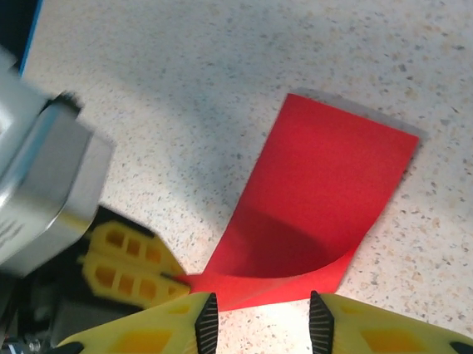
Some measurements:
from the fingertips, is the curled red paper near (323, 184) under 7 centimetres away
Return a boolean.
False
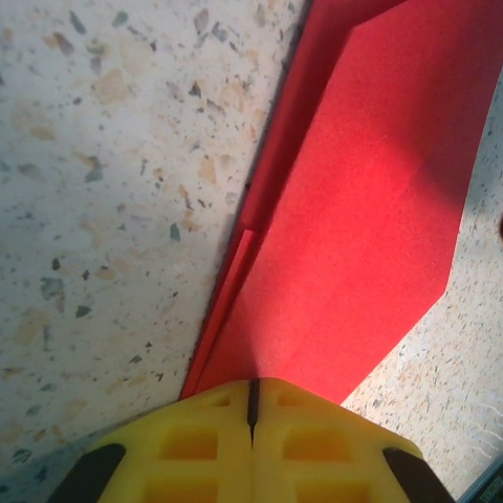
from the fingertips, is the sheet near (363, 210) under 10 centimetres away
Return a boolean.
True
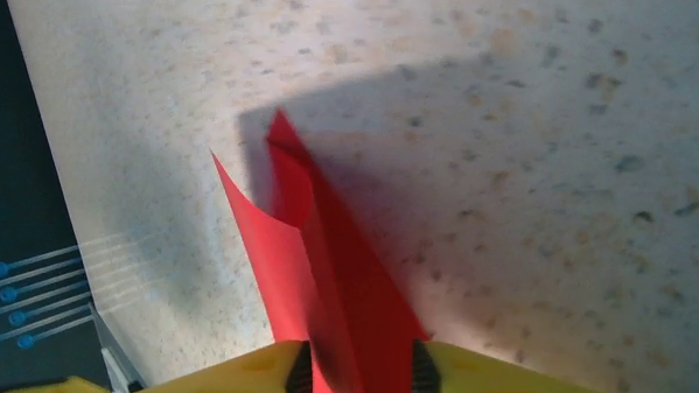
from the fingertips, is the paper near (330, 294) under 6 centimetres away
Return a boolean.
True
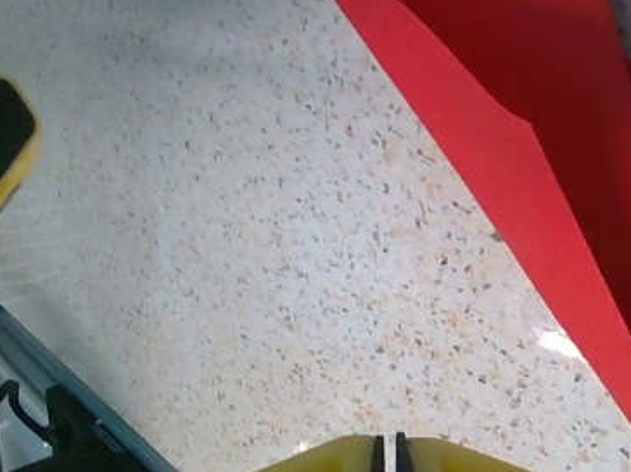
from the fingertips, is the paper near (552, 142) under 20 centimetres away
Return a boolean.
True
